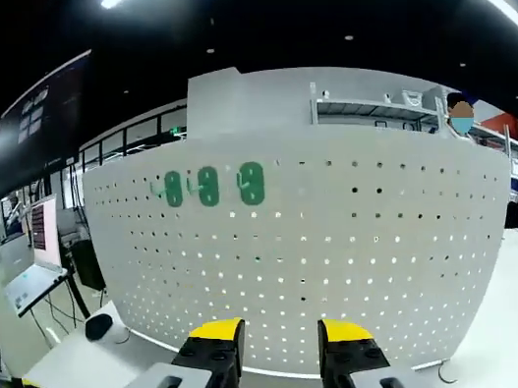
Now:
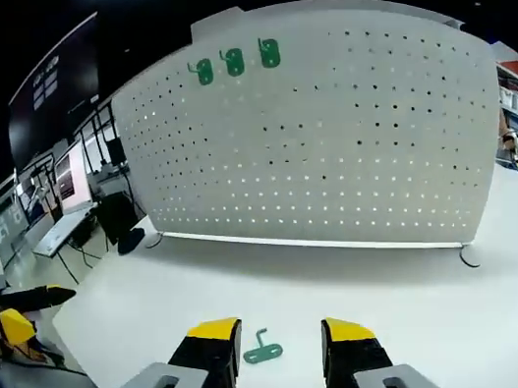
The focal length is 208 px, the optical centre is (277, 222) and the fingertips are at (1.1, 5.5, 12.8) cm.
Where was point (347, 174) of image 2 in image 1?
[332, 296]
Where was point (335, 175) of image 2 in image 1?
[317, 297]
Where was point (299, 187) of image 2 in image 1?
[273, 307]
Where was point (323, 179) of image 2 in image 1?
[302, 300]
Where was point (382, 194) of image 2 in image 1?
[371, 315]
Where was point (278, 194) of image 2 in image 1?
[250, 313]
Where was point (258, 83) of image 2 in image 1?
[234, 222]
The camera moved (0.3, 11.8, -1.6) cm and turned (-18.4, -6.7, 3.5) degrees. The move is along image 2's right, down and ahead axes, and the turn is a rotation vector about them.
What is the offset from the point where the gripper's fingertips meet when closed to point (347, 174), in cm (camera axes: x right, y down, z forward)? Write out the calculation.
Match in image 1: (332, 296)
Lens distortion: too large to triangulate
Depth ~ 27.8 cm
Right of the camera ~ 9.9 cm
Down from the camera ~ -6.8 cm
From the fingertips = (right, down, depth) - fingertips = (9.9, -6.8, 27.8) - (1.1, 5.5, 12.8) = (8.8, -12.3, 15.0) cm
Would closing now pinch that exact spot? no
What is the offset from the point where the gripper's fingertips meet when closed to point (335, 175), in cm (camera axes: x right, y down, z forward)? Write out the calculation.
Match in image 1: (317, 297)
Lens distortion: too large to triangulate
Depth ~ 28.3 cm
Right of the camera ~ 8.2 cm
Down from the camera ~ -6.7 cm
From the fingertips = (right, down, depth) - fingertips = (8.2, -6.7, 28.3) - (1.1, 5.5, 12.8) = (7.1, -12.2, 15.5) cm
Would closing now pinch that exact spot? no
